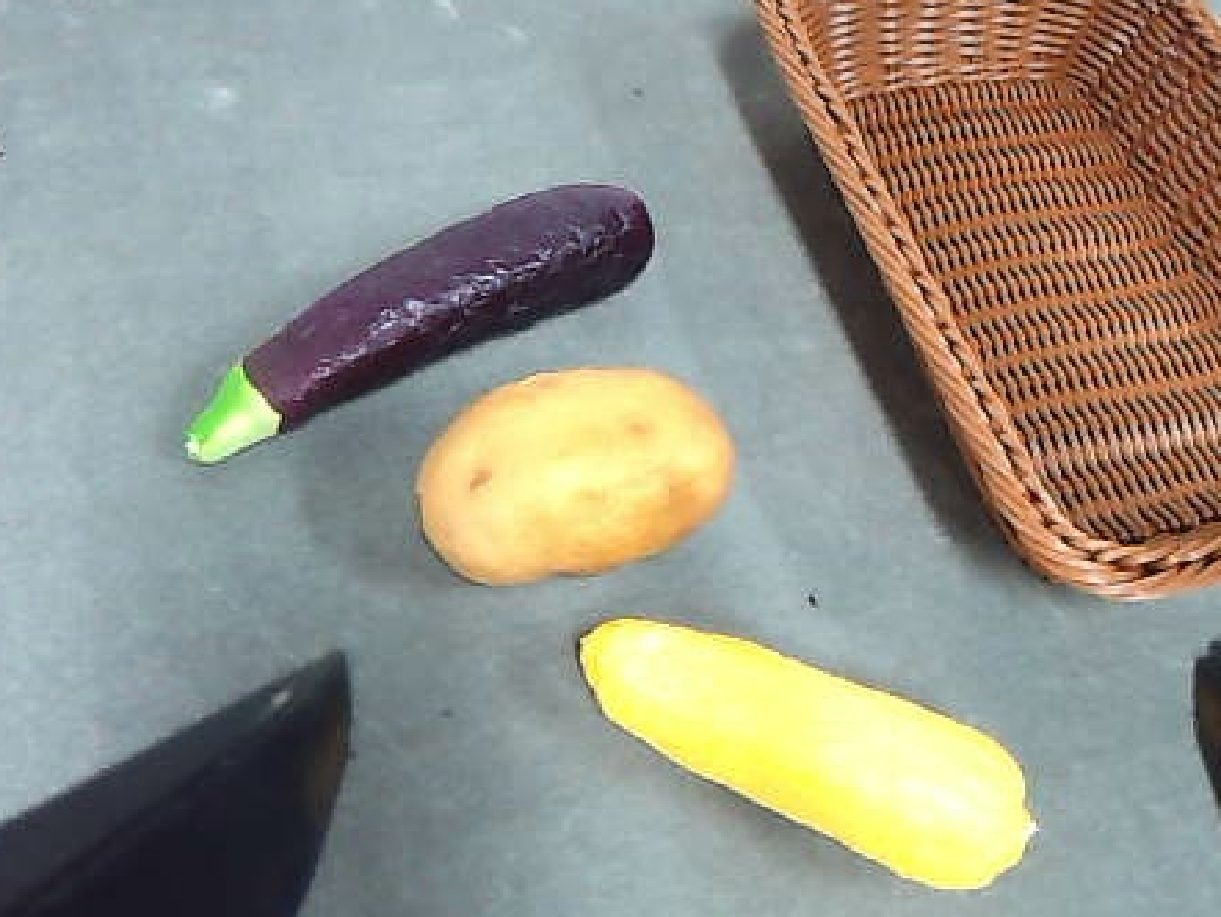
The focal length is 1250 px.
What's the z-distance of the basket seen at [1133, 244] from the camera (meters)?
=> Roughly 0.525 m from the viewpoint.
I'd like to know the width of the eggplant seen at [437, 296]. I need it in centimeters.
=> About 3.7 cm, judging by the image.
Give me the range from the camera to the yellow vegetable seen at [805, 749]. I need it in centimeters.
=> Around 34.0 cm.
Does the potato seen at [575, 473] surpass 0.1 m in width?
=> No.
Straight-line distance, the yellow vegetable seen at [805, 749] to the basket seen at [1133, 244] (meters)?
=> Just about 0.286 m.
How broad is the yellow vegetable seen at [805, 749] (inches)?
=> 1.6 in
